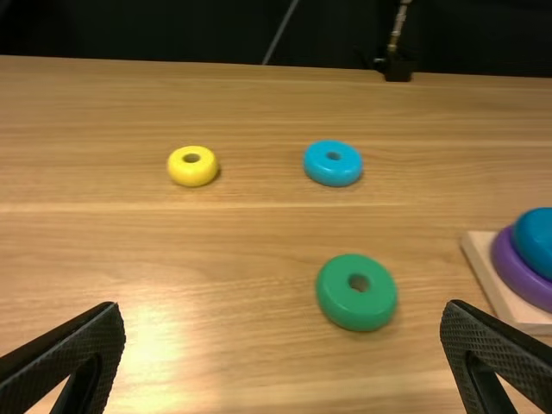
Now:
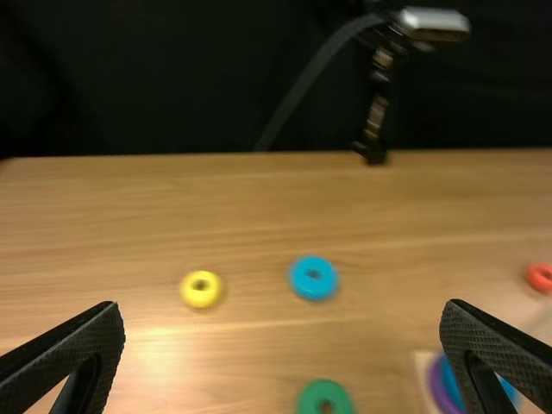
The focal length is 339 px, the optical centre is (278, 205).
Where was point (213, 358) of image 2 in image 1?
[206, 234]
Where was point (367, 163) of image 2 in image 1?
[390, 80]
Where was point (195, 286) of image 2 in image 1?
[185, 159]
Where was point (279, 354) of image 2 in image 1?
[291, 234]
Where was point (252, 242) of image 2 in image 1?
[257, 133]
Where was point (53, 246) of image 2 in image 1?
[14, 126]
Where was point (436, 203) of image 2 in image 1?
[471, 112]
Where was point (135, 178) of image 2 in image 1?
[122, 76]
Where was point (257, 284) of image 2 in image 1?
[263, 168]
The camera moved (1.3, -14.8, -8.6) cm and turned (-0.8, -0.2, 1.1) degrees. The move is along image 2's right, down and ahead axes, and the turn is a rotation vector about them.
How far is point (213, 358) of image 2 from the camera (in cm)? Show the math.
Same point in image 1: (206, 234)
Lens distortion: small
Corrected for the turn = (206, 234) rotated by (0.8, 0.2, -1.1) degrees = (208, 231)
Shift in y = 231 - 358 = -127 px
Pixels from centre = 231 - 205 = 26 px
Depth = (focal length · move down - pixels from centre · move ahead) / shift = (339 · (-14.8) - 26 · (-8.6)) / (-127) = (-5017.2 - (-223.6)) / (-127) = -4793.6 / (-127) = 37.7 cm
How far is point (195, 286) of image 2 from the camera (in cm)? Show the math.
Same point in image 1: (185, 159)
Lens distortion: small
Corrected for the turn = (185, 159) rotated by (0.8, 0.2, -1.1) degrees = (185, 156)
Shift in y = 156 - 286 = -130 px
Pixels from centre = 156 - 205 = -49 px
Depth = (focal length · move down - pixels from centre · move ahead) / shift = (339 · (-14.8) - (-49) · (-8.6)) / (-130) = (-5017.2 - 421.4) / (-130) = -5438.6 / (-130) = 41.8 cm
